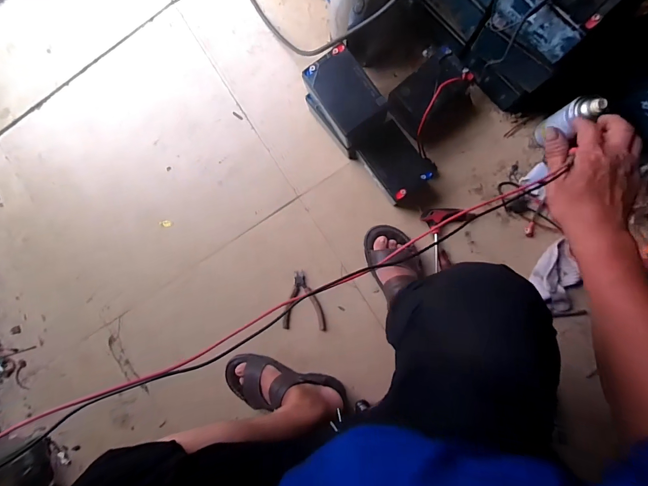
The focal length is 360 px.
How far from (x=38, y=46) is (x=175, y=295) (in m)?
0.759

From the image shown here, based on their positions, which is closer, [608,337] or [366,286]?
[608,337]

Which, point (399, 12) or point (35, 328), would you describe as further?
point (35, 328)

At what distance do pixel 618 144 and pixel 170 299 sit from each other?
94.3cm

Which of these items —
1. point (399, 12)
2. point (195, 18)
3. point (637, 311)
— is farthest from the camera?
point (195, 18)

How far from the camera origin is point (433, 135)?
822 mm

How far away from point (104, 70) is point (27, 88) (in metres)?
0.228

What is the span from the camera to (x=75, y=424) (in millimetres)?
947

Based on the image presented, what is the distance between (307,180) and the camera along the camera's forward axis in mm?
873

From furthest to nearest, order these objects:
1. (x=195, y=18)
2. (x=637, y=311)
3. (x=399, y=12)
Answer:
(x=195, y=18)
(x=399, y=12)
(x=637, y=311)

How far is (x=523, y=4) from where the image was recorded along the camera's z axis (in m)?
0.583

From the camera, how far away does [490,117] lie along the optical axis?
2.710 ft

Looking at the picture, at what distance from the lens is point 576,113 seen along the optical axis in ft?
2.215

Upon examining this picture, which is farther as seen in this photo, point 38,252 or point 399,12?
point 38,252

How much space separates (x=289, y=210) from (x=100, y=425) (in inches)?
29.06

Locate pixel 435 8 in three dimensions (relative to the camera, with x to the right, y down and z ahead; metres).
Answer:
(0.232, -0.490, 0.741)

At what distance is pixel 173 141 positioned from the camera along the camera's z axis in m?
0.893

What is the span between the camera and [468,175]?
0.835 m

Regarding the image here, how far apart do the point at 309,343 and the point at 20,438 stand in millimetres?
785

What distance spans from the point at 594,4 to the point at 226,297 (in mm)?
895

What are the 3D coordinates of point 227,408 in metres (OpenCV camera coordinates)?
(-0.240, 0.413, 0.889)

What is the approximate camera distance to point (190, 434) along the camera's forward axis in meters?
0.558

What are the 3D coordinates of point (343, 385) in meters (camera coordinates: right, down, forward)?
(0.047, 0.344, 0.859)
